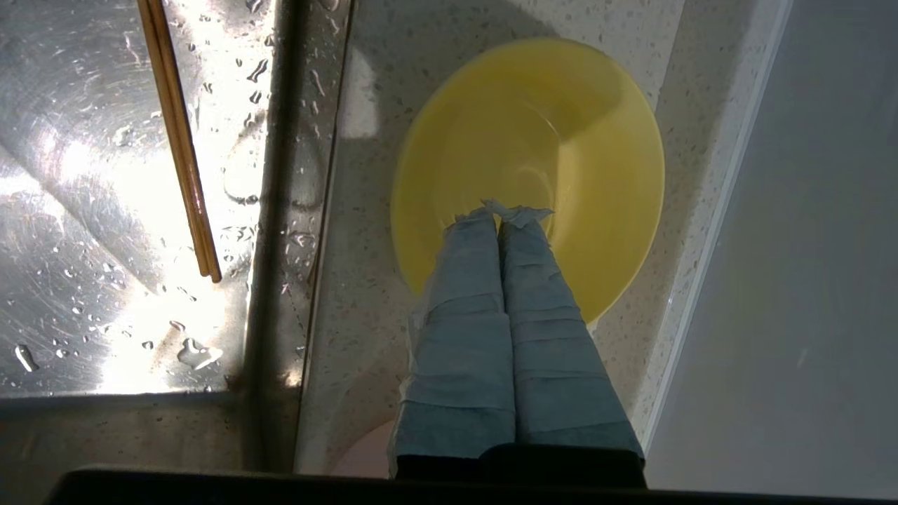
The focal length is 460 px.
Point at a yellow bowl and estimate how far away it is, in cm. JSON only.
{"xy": [534, 135], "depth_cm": 21.3}
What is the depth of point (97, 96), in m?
0.33
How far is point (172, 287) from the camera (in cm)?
37.4
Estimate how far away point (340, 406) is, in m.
0.22
